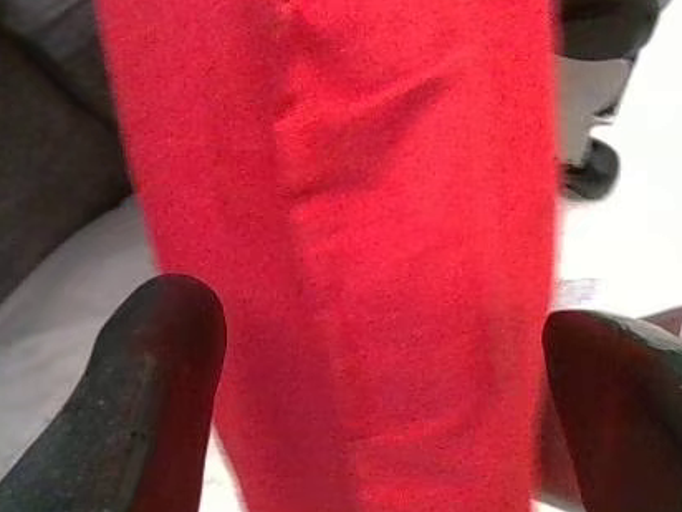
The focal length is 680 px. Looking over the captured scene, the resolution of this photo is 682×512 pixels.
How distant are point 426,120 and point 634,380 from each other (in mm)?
43

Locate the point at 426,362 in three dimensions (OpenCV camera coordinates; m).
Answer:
(0.012, 0.016, 0.098)

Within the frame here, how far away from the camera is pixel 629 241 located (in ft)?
2.693

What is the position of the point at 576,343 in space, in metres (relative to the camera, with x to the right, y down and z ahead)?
(0.033, 0.012, 0.094)

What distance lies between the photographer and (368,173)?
9.4 centimetres

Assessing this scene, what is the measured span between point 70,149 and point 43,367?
0.182 metres

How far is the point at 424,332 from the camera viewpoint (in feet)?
0.318

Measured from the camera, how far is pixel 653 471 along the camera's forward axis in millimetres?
71

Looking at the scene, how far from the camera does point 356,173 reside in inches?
3.69

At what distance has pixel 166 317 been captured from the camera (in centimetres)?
8.3

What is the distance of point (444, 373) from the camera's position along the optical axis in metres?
0.098

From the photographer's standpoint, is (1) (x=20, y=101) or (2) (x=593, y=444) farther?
(1) (x=20, y=101)

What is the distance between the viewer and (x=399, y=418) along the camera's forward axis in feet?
0.327

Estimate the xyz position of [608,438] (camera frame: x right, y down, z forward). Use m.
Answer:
(0.033, 0.023, 0.083)

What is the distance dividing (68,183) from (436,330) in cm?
46.0

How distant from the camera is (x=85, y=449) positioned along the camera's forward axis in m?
0.061

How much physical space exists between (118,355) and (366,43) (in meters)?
0.050
